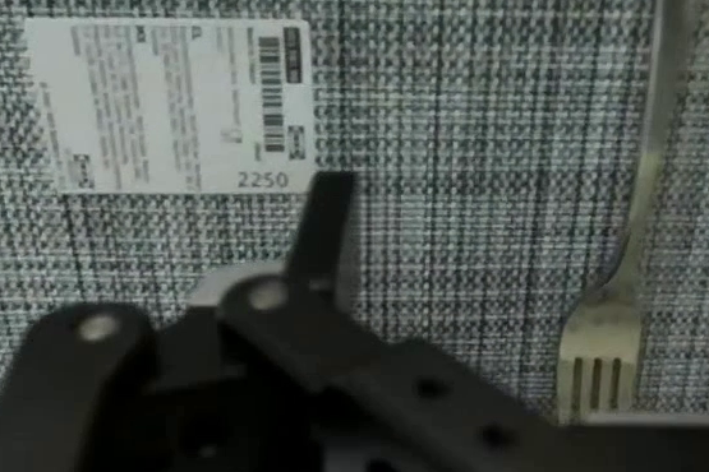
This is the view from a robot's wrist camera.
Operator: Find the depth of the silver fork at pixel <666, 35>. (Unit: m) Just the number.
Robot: 0.204
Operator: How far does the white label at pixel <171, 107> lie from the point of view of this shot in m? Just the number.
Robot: 0.211
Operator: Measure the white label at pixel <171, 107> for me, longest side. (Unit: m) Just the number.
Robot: 0.062
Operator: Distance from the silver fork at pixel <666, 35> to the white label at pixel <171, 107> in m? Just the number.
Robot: 0.111
